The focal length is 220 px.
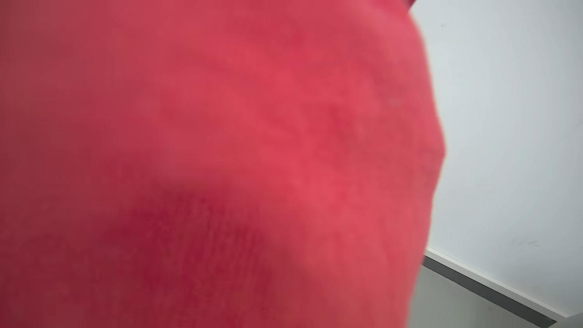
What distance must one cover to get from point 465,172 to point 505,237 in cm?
18.2

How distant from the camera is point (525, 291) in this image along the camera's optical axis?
1.637ft

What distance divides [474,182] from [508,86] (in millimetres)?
209

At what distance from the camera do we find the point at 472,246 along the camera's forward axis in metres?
0.549

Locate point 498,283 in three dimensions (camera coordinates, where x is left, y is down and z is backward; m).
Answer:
(-0.538, 0.261, -0.535)

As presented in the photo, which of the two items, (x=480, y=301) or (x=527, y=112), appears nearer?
(x=527, y=112)

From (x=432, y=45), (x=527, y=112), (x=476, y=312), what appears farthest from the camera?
(x=476, y=312)

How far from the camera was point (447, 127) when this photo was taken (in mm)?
486

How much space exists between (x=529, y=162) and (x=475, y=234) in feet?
0.685

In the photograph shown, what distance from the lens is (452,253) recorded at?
58.8 cm

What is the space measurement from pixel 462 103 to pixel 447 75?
0.222 ft

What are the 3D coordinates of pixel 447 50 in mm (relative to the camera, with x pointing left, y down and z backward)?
(-325, -268, -432)

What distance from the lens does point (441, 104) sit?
47.6 centimetres

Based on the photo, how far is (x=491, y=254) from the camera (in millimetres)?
527

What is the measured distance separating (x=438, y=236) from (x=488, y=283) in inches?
6.59

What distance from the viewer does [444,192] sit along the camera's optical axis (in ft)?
1.787

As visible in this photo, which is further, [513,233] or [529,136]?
[513,233]

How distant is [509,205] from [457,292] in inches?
10.28

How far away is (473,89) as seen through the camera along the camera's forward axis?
42.9cm

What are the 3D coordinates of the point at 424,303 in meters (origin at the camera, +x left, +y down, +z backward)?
(-0.339, 0.304, -0.536)

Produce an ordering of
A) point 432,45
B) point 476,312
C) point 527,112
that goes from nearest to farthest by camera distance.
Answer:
point 527,112
point 432,45
point 476,312

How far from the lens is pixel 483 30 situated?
0.383 m
